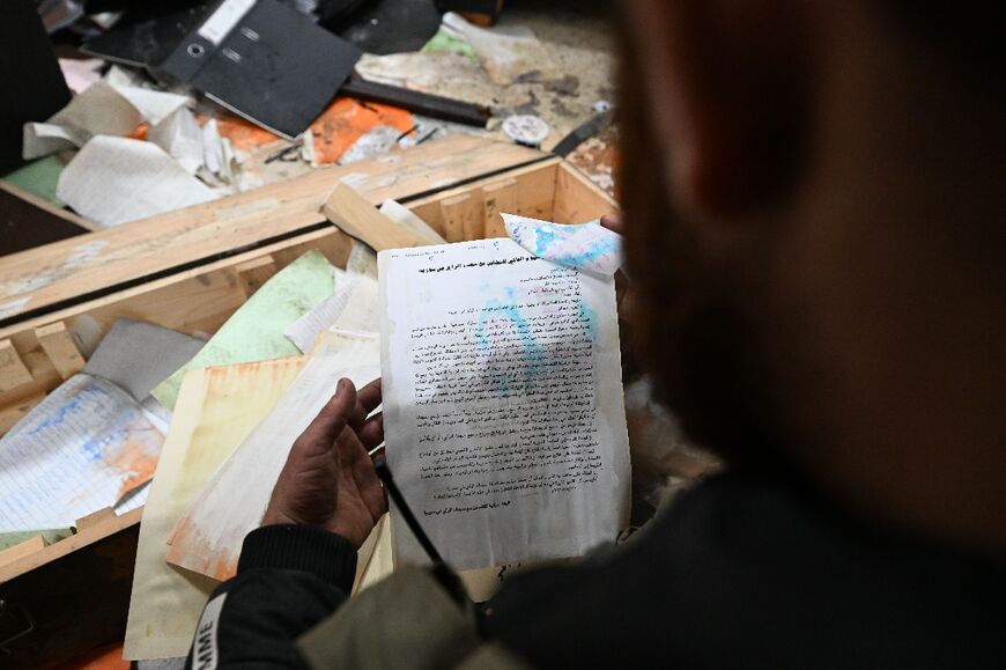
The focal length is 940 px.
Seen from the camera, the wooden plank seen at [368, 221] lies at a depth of 129.7 centimetres.
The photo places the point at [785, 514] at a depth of 55.3 centimetres.
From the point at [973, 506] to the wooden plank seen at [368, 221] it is 93.1 centimetres.
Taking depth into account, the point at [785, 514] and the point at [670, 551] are 7.1 centimetres apart.
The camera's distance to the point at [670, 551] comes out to 55.7 centimetres.
